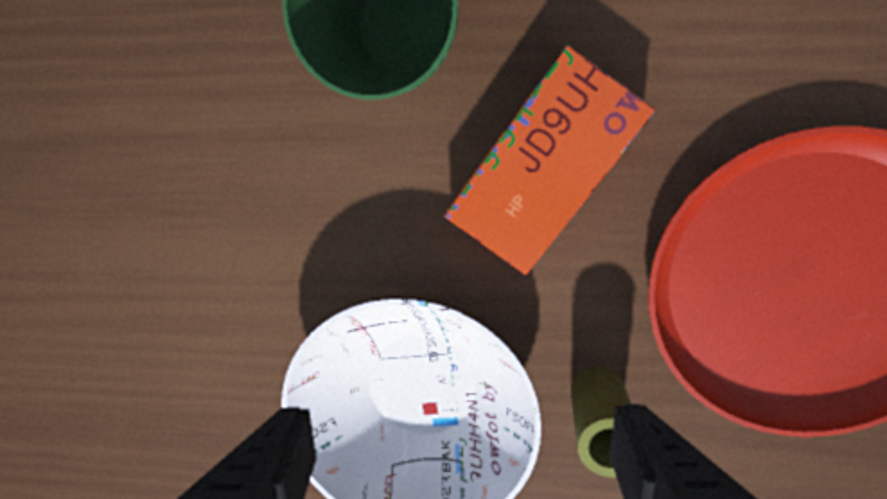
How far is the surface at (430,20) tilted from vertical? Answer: 90°.
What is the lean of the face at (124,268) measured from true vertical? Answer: 90°.
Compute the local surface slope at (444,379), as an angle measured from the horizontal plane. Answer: 0°.
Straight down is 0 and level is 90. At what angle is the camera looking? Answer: 17°.
